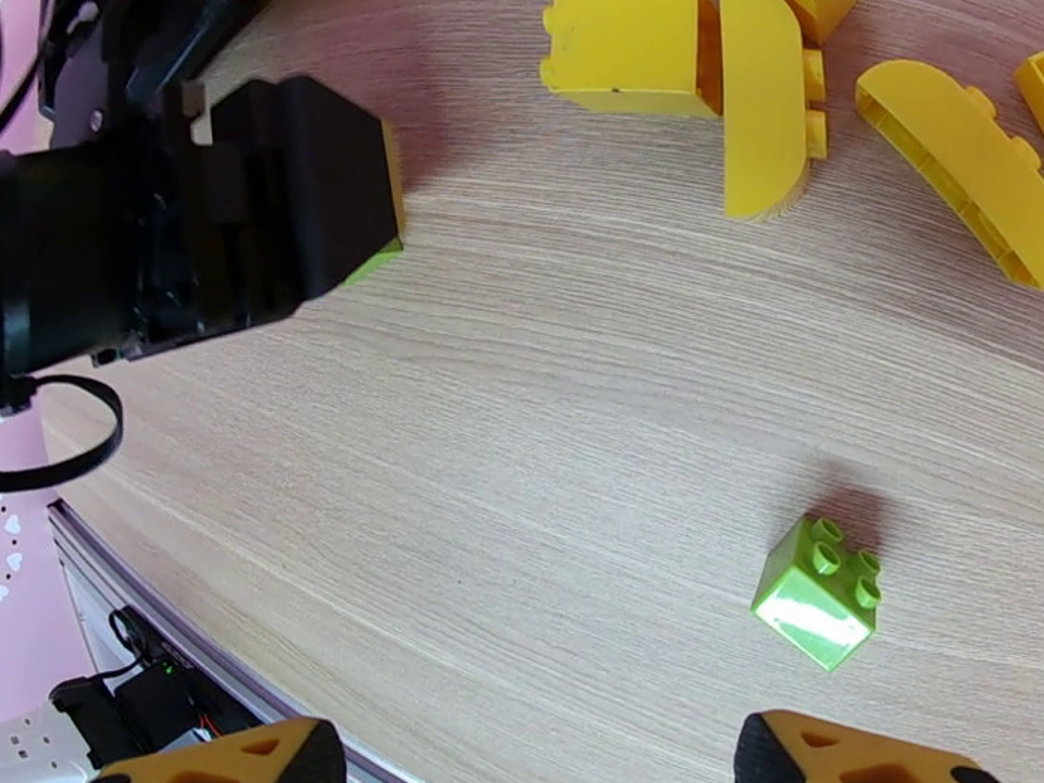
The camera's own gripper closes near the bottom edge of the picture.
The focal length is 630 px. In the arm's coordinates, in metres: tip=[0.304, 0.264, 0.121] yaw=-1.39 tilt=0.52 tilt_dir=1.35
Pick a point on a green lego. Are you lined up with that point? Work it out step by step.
Green lego: at (819, 592)
Going straight down, the gripper lands at: (713, 509)
Offset right in the picture ≈ 0.037 m
Offset up in the picture ≈ -0.006 m
Picture right, in the arm's axes = (cos(yaw), sin(yaw)) = (cos(-1.39), sin(-1.39)) = (0.180, -0.984)
Picture up, in the arm's axes = (-sin(yaw), cos(yaw)) = (0.984, 0.180)
Move = offset right × picture right + offset up × picture up = 0.037 × (0.180, -0.984) + (-0.006) × (0.984, 0.180) = (0.001, -0.037) m
Target = tip + move = (0.304, 0.264) + (0.001, -0.037) = (0.305, 0.227) m
Length of the move = √(0.001² + (-0.037)²) = 0.037 m
Lined up (within 0.02 m)? 0.037 ≥ 0.02, so no
